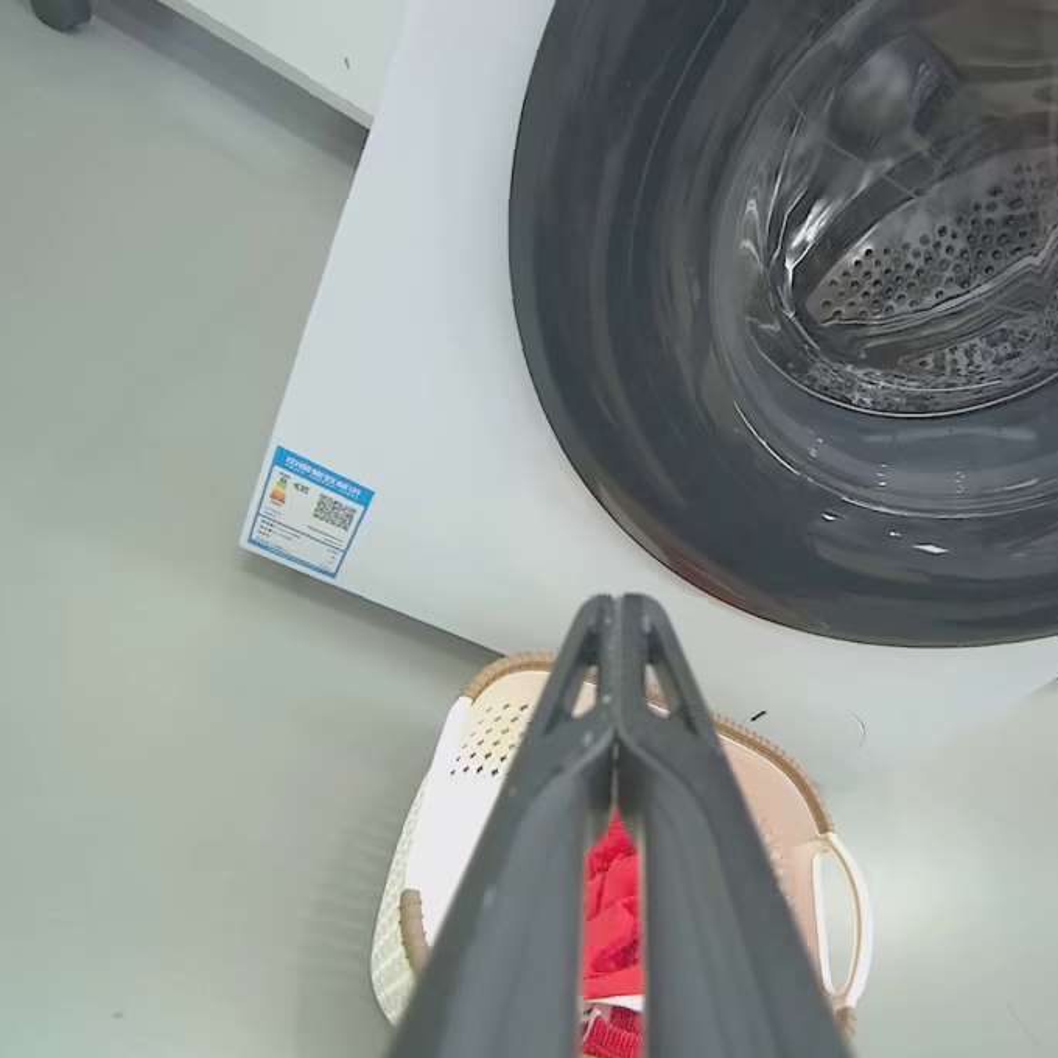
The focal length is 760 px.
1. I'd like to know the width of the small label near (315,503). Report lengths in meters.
0.067 meters.
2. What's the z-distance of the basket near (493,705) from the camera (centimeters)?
49.5 centimeters.
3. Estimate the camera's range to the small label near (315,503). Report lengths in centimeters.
51.9 centimeters.
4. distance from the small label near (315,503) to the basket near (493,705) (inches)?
7.4 inches.
